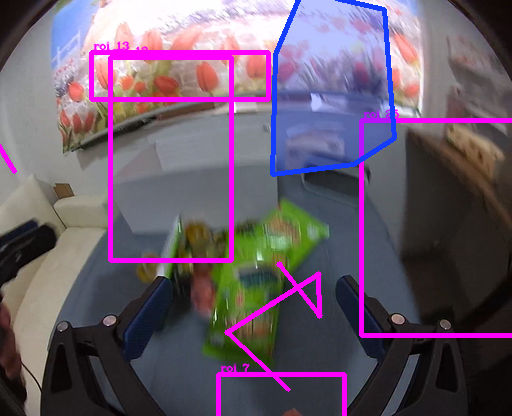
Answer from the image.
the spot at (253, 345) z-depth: 17 centimeters
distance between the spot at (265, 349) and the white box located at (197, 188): 23 centimeters
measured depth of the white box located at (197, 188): 28 centimeters
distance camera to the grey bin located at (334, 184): 36 centimeters
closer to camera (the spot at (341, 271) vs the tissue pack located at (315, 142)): The spot at (341, 271)
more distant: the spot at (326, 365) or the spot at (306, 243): The spot at (306, 243)
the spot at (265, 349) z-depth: 17 centimeters
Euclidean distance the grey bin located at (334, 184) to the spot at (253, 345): 31 centimeters
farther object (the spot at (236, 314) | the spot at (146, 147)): The spot at (146, 147)
